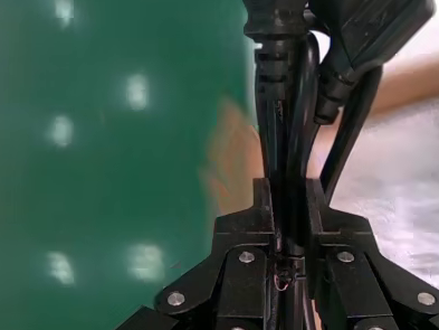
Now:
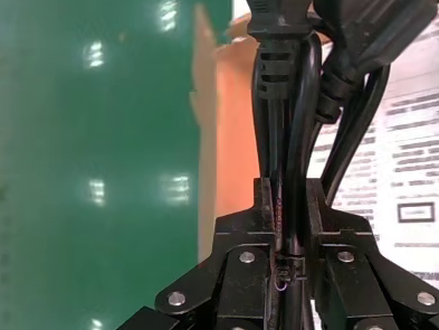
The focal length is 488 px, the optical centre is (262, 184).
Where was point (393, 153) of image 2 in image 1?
[406, 217]
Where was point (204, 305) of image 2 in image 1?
on the gripper
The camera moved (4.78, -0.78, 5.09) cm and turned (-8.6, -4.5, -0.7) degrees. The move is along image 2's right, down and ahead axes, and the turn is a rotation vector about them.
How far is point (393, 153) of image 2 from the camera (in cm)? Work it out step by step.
In image 1: (406, 217)
Lens distortion: small
Without the rotation = (406, 217) rotated by (8.6, 4.5, 0.7) degrees = (449, 146)
Parallax in x = 449 - 393 = 56 px
Pixels from centre = 449 - 262 = 187 px
Depth = (focal length · move right - pixels from centre · move ahead) / parallax = (488 · 4.78 - 187 · 5.09) / 56 = (2332.64 - 951.83) / 56 = 1380.81 / 56 = 24.7 cm
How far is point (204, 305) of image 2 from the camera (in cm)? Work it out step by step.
In image 1: it moves with the camera, so can't triangulate
Estimated depth ≈ 10.7 cm
